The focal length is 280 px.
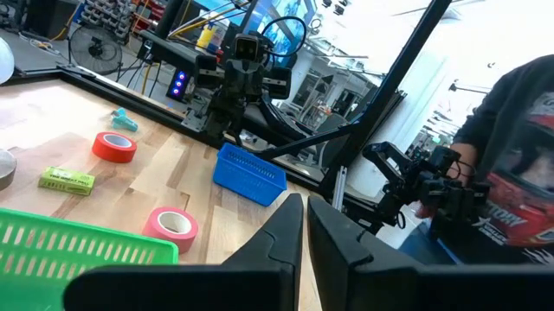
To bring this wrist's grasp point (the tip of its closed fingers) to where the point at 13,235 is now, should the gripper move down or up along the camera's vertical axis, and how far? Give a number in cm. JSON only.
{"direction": "down", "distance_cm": 4.5}

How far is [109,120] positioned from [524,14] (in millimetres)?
4354

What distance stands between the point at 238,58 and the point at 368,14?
13.246 ft

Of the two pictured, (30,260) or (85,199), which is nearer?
(30,260)

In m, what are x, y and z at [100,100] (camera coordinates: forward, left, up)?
(0.706, 0.454, 0.146)

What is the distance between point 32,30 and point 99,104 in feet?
10.54

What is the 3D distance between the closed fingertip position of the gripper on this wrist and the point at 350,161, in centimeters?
77.4

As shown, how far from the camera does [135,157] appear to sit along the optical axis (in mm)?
545

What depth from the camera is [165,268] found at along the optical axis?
0.04m

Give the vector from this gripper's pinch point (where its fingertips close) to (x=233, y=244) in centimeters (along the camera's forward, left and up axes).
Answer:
(33.9, 8.4, -12.0)

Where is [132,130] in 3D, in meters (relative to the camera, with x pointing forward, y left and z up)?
(0.646, 0.342, 0.065)

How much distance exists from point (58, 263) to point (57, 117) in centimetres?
40.5

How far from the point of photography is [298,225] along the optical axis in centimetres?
7.9

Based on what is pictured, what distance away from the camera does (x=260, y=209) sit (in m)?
0.59

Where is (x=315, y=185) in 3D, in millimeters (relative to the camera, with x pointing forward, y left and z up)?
(896, -115, -87)

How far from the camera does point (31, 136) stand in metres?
0.44

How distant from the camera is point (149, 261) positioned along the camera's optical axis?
0.874ft

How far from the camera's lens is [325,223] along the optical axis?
81 mm

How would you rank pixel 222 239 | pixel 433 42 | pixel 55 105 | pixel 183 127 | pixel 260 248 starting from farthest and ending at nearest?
pixel 433 42
pixel 183 127
pixel 55 105
pixel 222 239
pixel 260 248

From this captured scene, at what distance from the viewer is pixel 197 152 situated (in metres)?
0.71

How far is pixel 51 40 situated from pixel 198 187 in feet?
11.38

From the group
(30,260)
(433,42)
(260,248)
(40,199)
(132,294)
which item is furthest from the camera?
(433,42)

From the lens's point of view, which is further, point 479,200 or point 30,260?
point 479,200

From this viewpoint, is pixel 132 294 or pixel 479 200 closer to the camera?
pixel 132 294

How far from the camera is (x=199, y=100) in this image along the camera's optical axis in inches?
30.26

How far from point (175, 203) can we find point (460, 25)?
4.19 metres

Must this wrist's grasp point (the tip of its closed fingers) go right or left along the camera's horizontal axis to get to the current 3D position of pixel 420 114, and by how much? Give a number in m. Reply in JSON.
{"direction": "right", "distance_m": 1.740}
